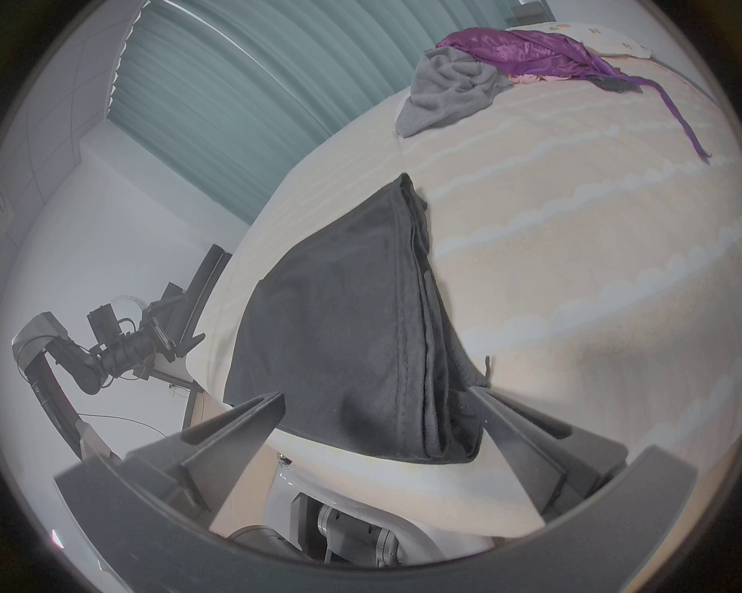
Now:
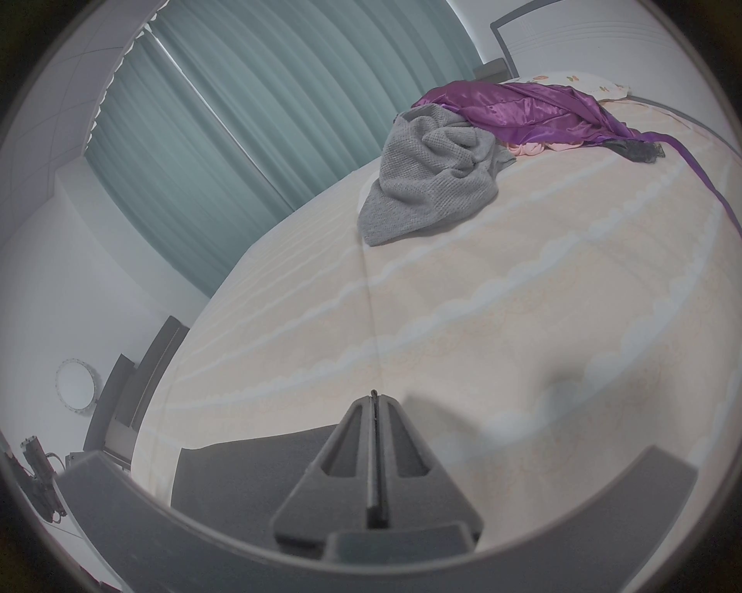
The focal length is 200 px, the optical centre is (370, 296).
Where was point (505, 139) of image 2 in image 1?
[507, 71]
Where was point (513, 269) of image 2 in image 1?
[480, 133]
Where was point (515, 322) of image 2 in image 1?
[474, 150]
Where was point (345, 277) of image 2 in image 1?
[387, 155]
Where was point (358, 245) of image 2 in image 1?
[395, 138]
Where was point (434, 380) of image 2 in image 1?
[432, 174]
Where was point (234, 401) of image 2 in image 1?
[307, 234]
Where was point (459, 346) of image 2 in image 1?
[445, 162]
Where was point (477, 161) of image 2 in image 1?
[475, 84]
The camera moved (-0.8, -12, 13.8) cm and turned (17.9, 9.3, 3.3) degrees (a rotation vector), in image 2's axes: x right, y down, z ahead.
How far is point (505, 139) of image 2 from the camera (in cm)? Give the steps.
Match in image 1: (507, 71)
Lens distortion: too large to triangulate
Depth by eye: about 20.9 cm
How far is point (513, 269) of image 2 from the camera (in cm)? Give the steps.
Match in image 1: (480, 133)
Lens distortion: too large to triangulate
Depth by eye: about 12.0 cm
